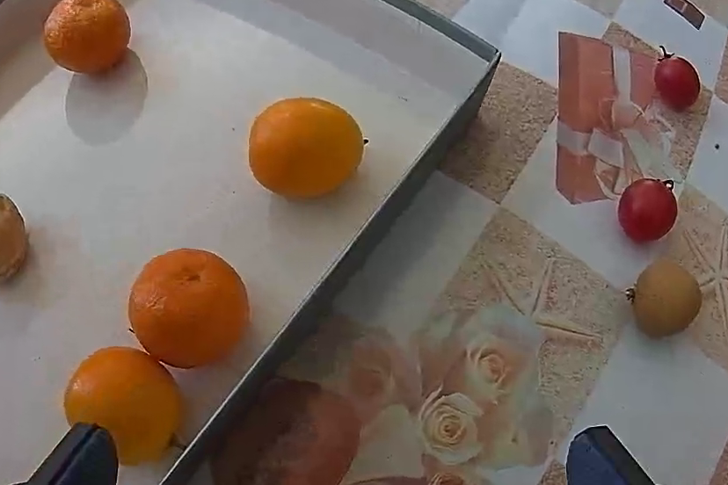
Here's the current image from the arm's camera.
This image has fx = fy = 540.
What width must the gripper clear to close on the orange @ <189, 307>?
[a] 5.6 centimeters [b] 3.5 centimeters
[b]
